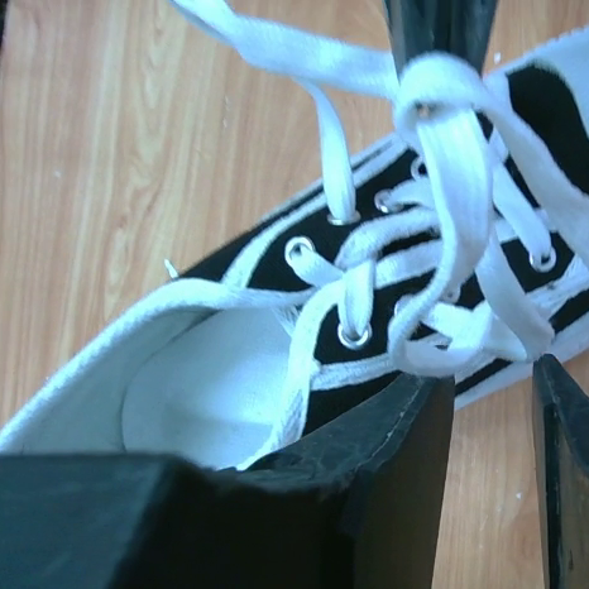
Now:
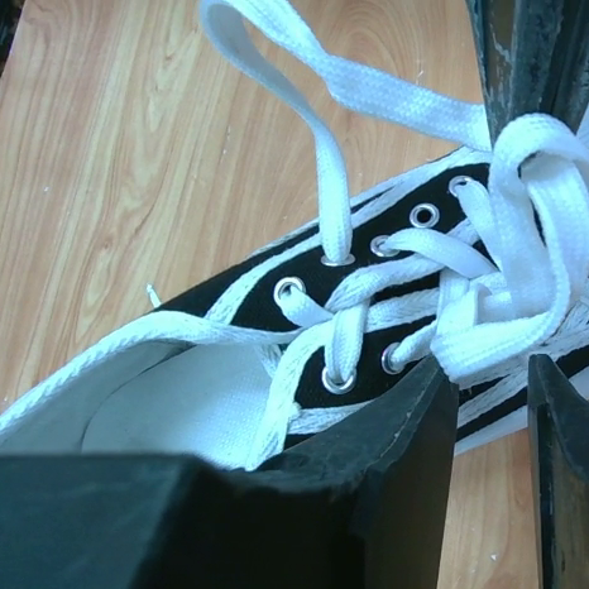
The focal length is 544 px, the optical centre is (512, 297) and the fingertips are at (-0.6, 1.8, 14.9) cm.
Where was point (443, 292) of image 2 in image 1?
[447, 243]
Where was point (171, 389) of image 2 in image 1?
[199, 355]
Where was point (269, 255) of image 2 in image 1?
[277, 219]
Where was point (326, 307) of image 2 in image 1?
[336, 264]
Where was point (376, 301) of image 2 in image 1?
[383, 255]
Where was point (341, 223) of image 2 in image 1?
[344, 182]
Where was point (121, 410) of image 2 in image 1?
[156, 377]
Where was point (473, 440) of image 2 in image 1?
[490, 385]
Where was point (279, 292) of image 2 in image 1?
[290, 253]
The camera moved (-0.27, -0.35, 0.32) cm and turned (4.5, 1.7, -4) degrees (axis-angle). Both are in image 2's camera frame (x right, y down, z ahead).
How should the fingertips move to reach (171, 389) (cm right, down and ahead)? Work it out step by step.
Match in image 1: (199, 355)
Lens distortion: small, but there's too little parallax to triangulate reliably
Depth ≈ 17.7 cm
Right of the camera = (x - centre x) · depth / focal length = (171 - 512) · 17.7 / 544 = -11.1 cm
Down from the camera = (y - centre y) · depth / focal length = (389 - 297) · 17.7 / 544 = 3.0 cm
From the fingertips = (right, down, depth) - fingertips = (-11.1, 3.0, 17.7) - (-0.6, 1.8, 14.9) = (-10.5, 1.2, 2.8) cm
Between the fingers? no
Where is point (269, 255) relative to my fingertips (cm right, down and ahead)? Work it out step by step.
Match in image 1: (277, 219)
Lens distortion: small, but there's too little parallax to triangulate reliably
Depth ≈ 14.9 cm
Right of the camera = (x - centre x) · depth / focal length = (269 - 512) · 14.9 / 544 = -6.7 cm
Down from the camera = (y - centre y) · depth / focal length = (255 - 297) · 14.9 / 544 = -1.2 cm
From the fingertips = (right, down, depth) - fingertips = (-6.7, -1.2, 14.9) - (-0.6, 1.8, 14.9) = (-6.1, -3.0, 0.0) cm
Between the fingers? no
